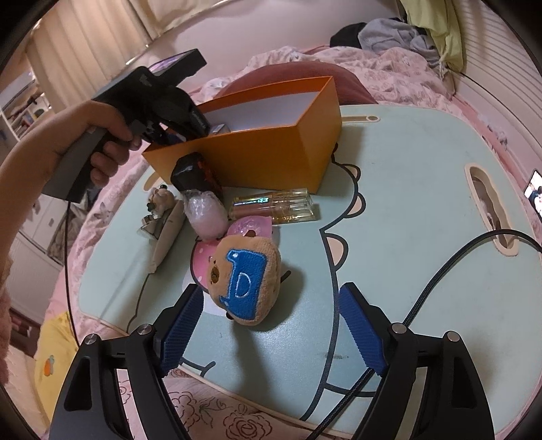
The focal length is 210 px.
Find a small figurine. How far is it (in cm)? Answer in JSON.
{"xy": [243, 272], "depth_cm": 11.2}
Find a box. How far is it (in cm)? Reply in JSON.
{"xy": [285, 127], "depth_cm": 13.2}
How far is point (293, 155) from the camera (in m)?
0.151
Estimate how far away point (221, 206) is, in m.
0.171
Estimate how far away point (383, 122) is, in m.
0.209
